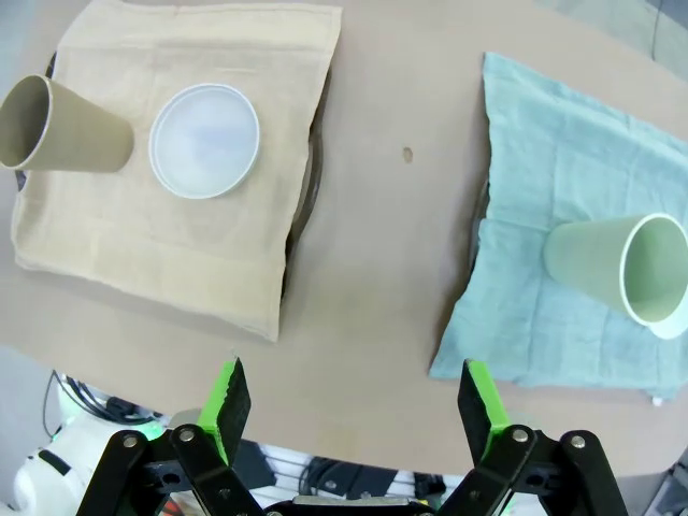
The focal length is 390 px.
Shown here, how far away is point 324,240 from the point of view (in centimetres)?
40.4

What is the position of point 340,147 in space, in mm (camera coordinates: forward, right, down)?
(393, -9, -124)

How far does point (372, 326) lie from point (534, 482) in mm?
324

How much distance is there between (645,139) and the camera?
0.37 meters

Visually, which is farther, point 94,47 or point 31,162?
point 94,47

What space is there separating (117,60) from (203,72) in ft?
0.43

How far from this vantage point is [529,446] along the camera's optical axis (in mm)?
89

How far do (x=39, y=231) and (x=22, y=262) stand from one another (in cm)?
5.8

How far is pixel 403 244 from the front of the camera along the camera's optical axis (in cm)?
40.2

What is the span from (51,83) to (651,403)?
2.605ft

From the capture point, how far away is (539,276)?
39.5 cm

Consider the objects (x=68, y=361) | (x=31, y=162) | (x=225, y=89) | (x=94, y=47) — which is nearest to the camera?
(x=31, y=162)

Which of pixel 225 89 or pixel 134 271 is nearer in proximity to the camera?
pixel 225 89

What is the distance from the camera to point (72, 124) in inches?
10.61

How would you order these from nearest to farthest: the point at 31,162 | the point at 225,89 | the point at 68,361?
1. the point at 31,162
2. the point at 225,89
3. the point at 68,361

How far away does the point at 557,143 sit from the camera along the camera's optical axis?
373 millimetres

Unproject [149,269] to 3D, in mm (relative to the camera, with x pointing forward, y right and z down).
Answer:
(393, -220, 3)

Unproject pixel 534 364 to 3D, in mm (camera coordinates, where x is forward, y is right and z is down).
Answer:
(390, 205, 109)

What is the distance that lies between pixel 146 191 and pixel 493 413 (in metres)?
0.42

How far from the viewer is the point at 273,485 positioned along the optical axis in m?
0.58

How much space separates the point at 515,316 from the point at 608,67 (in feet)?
1.12

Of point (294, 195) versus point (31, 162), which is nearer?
point (31, 162)

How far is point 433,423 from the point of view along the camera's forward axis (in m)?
0.42
